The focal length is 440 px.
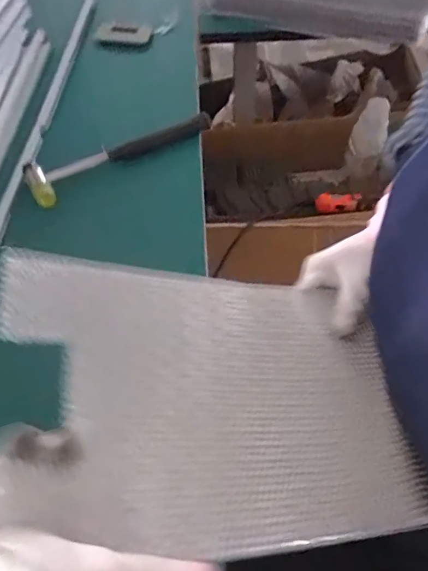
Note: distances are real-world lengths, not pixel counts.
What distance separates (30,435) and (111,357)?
0.08m

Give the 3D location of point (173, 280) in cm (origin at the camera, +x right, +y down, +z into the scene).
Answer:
(-3.1, -0.3, 34.1)

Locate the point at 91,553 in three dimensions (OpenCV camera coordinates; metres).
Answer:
(-0.053, 0.117, 0.181)

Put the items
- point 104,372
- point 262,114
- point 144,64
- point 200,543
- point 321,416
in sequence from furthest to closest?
point 262,114 > point 144,64 > point 321,416 > point 104,372 > point 200,543

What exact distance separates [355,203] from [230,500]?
2.377 feet

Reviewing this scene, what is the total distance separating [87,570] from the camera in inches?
6.81

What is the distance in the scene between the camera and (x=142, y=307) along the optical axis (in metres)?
0.33

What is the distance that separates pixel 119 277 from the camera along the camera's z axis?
0.33 m

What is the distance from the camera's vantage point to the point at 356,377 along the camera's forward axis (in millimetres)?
355

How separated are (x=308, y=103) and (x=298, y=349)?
1068 millimetres

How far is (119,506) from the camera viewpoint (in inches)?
8.92

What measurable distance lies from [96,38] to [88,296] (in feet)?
1.90

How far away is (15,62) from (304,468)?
67.0 centimetres

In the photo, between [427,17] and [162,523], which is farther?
[427,17]

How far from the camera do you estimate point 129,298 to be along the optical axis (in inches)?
12.76

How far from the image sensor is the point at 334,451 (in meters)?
0.31

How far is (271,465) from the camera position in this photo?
0.28 meters

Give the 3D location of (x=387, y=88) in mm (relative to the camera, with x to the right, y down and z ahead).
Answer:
(470, -528, 1223)

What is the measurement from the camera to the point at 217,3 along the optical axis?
74.7 centimetres

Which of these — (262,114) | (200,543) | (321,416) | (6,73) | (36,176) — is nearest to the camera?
(200,543)

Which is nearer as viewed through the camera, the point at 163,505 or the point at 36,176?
the point at 163,505

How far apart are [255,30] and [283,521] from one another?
72.9 centimetres

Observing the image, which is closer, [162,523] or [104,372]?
[162,523]
